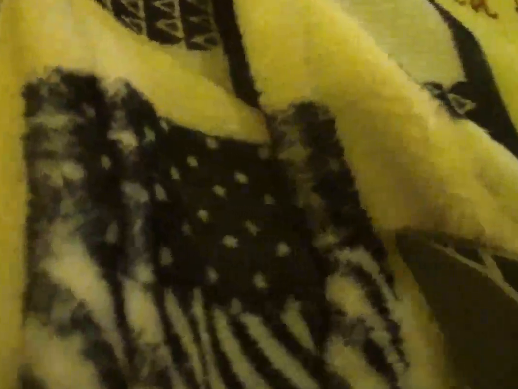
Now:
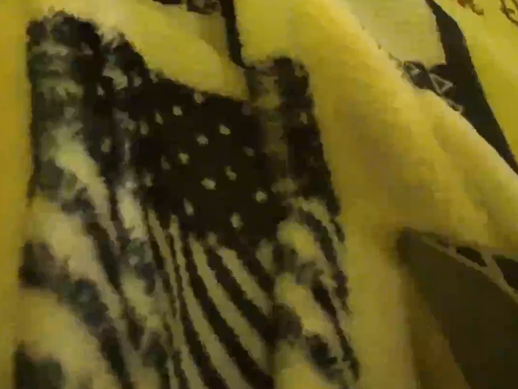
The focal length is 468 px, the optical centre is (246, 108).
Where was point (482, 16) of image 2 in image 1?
[497, 21]
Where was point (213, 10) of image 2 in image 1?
[214, 45]
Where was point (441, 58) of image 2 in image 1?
[460, 75]
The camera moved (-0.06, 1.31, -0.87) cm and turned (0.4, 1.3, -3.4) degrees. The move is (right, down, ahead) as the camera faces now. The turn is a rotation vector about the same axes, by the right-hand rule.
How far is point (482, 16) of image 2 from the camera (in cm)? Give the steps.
Same point in image 1: (497, 21)
Lens distortion: too large to triangulate
Depth: about 25.2 cm
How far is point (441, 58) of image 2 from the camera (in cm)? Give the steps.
Same point in image 1: (460, 75)
Lens distortion: small
Without the rotation = (460, 75) rotated by (-0.4, -1.3, 3.4) degrees = (449, 91)
Shift in y = 91 - 58 = 33 px
Pixels from centre = 91 - 108 = -17 px
Depth = (focal length * move down - pixels from centre * move ahead) / shift = (468 * 1.31 - (-17) * (-0.87)) / 33 = (613.08 - 14.79) / 33 = 598.29 / 33 = 18.1 cm
